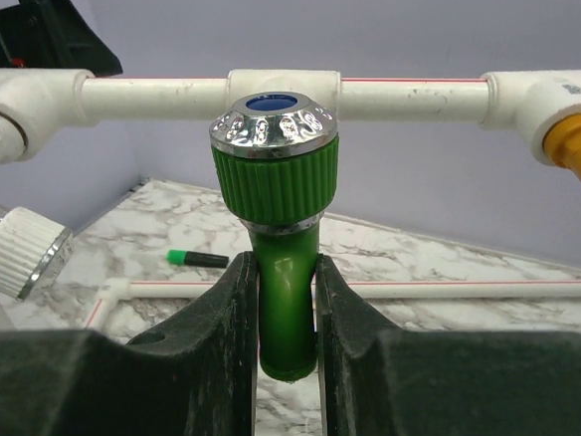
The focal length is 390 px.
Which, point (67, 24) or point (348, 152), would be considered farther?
point (348, 152)

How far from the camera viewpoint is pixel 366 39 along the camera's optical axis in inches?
22.87

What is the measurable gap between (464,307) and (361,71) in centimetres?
39.9

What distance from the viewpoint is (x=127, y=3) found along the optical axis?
2.317ft

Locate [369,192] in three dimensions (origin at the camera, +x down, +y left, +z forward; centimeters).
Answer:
(-4.8, -15.0, 73.6)

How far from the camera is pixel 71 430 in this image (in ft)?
0.117

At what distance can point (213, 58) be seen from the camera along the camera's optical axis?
70.3 centimetres

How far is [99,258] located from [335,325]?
703 millimetres

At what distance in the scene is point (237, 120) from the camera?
0.104 meters

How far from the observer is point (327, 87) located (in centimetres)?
21.1

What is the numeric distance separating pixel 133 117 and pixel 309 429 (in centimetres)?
38.6

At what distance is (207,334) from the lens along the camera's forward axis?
0.075 m

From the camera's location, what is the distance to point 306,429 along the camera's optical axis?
1.457ft

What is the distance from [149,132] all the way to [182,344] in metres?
0.881

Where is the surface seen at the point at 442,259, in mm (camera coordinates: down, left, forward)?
(72, -264, 670)

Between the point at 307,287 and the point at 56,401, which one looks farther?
the point at 307,287

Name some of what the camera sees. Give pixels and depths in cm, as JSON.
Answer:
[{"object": "green faucet", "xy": [281, 271], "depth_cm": 12.2}, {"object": "empty white tee", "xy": [281, 80], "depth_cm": 21.0}]
